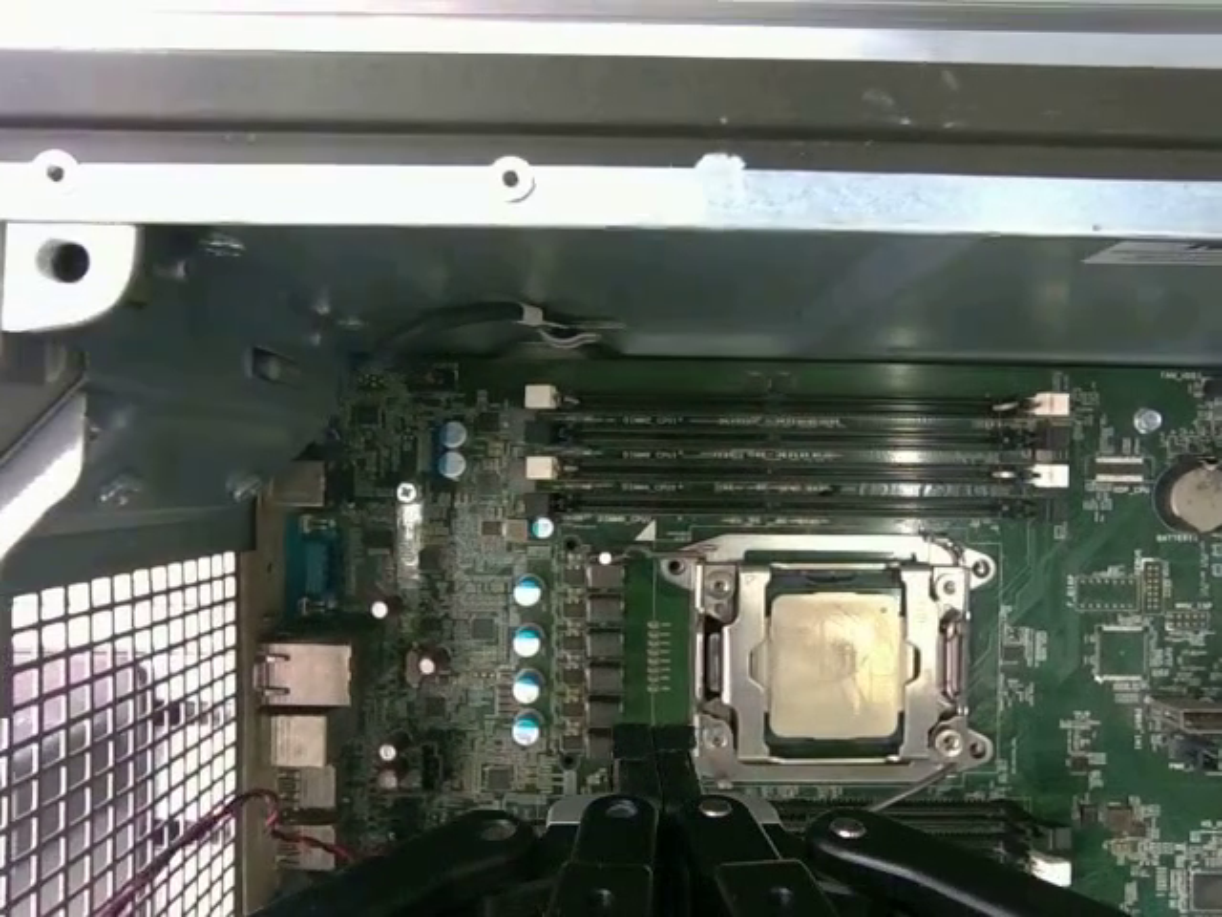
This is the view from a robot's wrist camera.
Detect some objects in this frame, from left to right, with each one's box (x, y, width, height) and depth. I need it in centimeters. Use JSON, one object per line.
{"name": "red wire", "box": [95, 789, 260, 128], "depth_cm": 15.2}
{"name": "green motherboard", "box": [284, 359, 938, 558], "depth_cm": 23.1}
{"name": "silver capacitor", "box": [437, 451, 31, 30], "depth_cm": 22.3}
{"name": "silver capacitor", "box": [437, 420, 31, 31], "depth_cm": 22.3}
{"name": "black RAM slot", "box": [527, 424, 512, 27], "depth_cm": 22.9}
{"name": "black RAM slot", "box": [548, 491, 504, 29], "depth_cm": 23.0}

